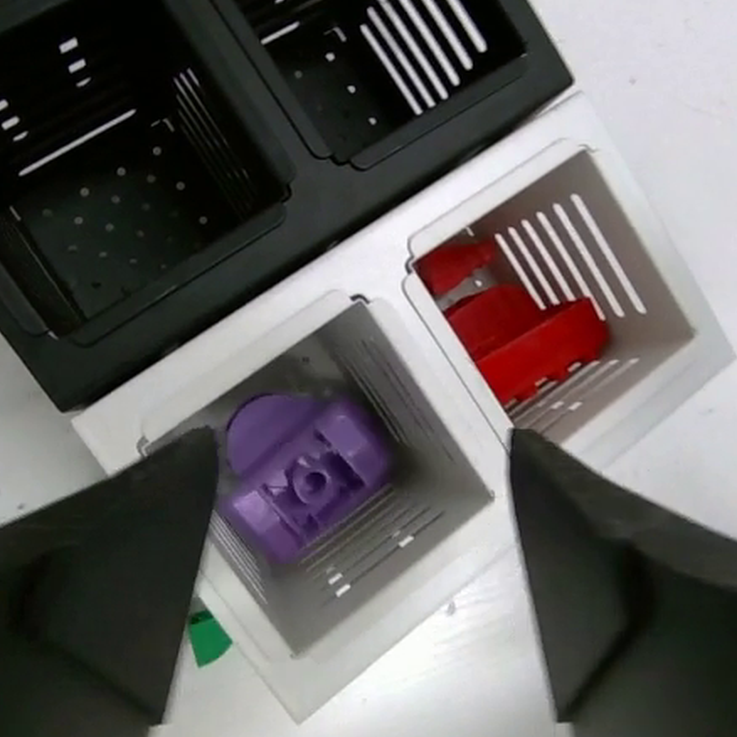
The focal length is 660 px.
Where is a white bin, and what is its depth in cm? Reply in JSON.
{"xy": [355, 323], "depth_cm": 21.4}
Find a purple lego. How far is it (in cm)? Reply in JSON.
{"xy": [310, 458], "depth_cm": 25.8}
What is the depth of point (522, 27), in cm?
21.0
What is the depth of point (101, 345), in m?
0.18
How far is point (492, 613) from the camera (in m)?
0.34
